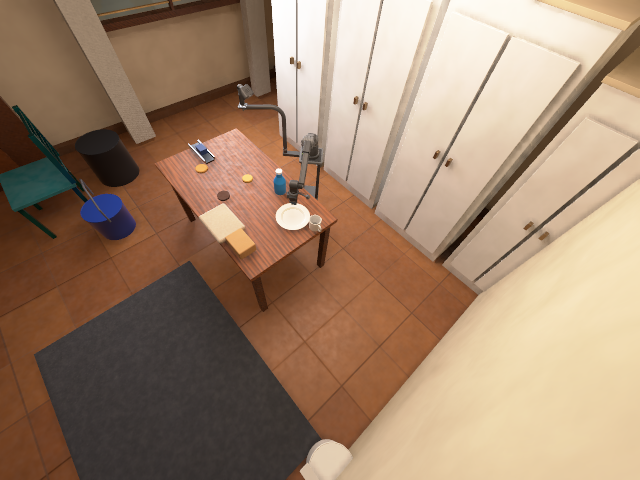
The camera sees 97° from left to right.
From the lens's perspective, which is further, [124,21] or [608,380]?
[124,21]

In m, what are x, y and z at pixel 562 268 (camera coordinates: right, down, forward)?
(1.114, 0.131, 1.308)

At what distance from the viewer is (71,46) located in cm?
296.4

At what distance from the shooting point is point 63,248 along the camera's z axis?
8.979 feet

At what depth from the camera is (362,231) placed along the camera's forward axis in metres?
3.082

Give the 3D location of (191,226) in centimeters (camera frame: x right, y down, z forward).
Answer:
(-134.2, -14.1, 297.3)

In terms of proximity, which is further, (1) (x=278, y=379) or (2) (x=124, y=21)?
(2) (x=124, y=21)

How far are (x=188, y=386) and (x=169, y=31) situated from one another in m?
3.945

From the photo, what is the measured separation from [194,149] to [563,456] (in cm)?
272.8

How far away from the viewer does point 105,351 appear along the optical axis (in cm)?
224.9

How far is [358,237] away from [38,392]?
2.885 meters

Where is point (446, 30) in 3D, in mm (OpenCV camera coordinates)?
(751, -1243, 1690)

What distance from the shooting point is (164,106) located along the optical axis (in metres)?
3.973

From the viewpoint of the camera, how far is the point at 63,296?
8.148 ft

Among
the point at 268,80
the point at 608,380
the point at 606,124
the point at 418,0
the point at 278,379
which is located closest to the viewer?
the point at 608,380

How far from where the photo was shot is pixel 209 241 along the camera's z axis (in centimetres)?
288.7

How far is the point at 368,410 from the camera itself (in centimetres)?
216.0

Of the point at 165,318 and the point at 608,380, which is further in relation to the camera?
the point at 165,318

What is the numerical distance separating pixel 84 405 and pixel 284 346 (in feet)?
4.807

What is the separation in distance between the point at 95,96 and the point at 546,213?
183.67 inches

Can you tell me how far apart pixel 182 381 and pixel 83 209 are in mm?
1820

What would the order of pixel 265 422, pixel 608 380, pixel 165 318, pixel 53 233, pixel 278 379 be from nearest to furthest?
pixel 608 380, pixel 265 422, pixel 278 379, pixel 165 318, pixel 53 233

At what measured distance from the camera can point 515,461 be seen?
1.898 feet
